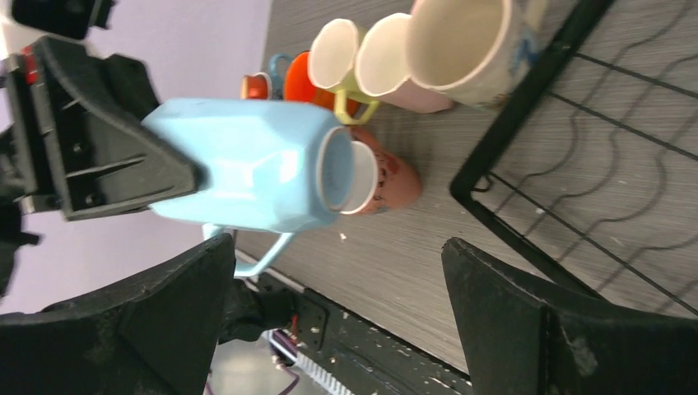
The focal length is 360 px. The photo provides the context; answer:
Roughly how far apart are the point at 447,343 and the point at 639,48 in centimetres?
33.9

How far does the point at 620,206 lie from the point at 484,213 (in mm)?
110

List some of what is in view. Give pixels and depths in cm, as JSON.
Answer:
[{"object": "blue cup", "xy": [247, 164], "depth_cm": 16.9}]

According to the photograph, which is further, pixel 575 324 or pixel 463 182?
pixel 463 182

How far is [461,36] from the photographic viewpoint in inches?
12.52

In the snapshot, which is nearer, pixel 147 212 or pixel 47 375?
pixel 47 375

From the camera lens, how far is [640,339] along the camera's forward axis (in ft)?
0.166

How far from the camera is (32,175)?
0.188 meters

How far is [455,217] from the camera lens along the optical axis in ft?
1.347

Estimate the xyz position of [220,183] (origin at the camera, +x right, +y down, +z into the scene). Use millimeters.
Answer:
(-62, -9, 176)

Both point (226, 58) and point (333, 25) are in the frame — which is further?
point (226, 58)

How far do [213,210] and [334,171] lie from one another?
0.067 metres

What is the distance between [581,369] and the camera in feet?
0.207

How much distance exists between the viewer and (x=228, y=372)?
753 mm

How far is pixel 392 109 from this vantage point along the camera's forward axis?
0.488 m

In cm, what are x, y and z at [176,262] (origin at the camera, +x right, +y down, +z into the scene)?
(-5.2, 1.9, 10.9)

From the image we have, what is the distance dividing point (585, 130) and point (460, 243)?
0.903 ft

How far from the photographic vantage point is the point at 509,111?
0.312 metres
